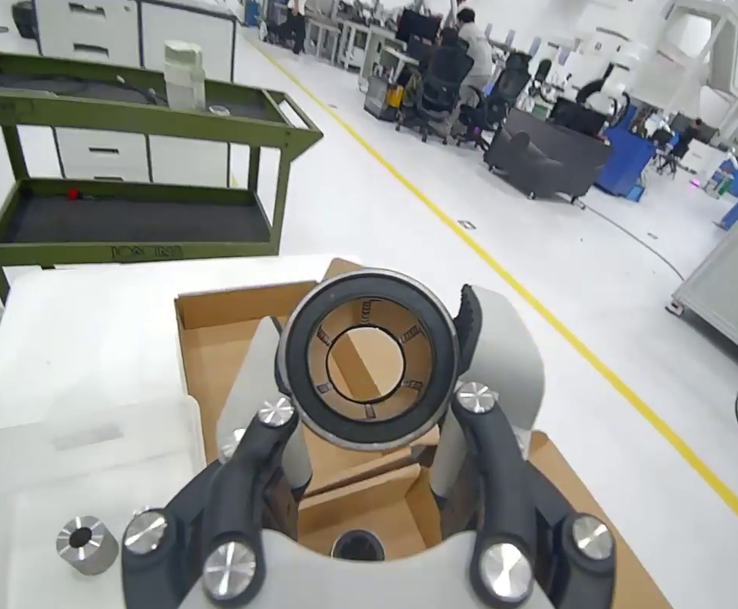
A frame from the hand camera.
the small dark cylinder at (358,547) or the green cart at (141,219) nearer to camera The small dark cylinder
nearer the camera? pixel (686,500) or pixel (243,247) Pixel (243,247)
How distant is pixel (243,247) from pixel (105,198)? ~1.5 ft
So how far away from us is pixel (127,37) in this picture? ~4.6 ft
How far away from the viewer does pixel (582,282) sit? ~8.1 ft
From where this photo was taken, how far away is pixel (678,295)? ~8.0 ft
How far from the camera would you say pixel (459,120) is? ~14.6 ft
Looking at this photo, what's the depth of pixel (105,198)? ~3.7 ft
